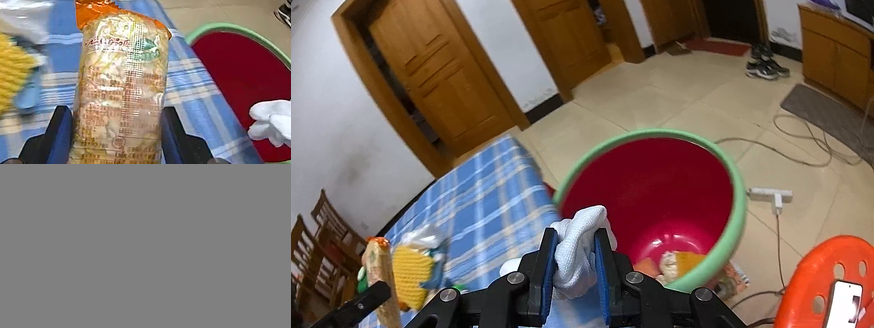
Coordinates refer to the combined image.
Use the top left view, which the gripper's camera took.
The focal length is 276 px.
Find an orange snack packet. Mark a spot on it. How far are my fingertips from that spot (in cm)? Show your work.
Where the fingertips would meet: at (118, 115), depth ≈ 13.1 cm
Orange snack packet: at (120, 105), depth ≈ 11.0 cm
Ahead = object depth − fingertip depth = 11.0 − 13.1 = -2.1 cm
Right of the fingertips ≈ 0.1 cm
Down from the fingertips ≈ -0.9 cm
Straight-line distance = √(ahead² + right² + down²) = √((-2.1)² + 0.1² + (-0.9)²) = 2.3 cm
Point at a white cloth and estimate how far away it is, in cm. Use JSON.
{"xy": [283, 121], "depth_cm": 18.8}
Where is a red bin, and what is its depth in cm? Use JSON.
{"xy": [238, 69], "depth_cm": 45.0}
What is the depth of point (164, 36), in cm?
12.8
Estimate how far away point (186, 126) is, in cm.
24.2
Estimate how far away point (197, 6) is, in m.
1.464
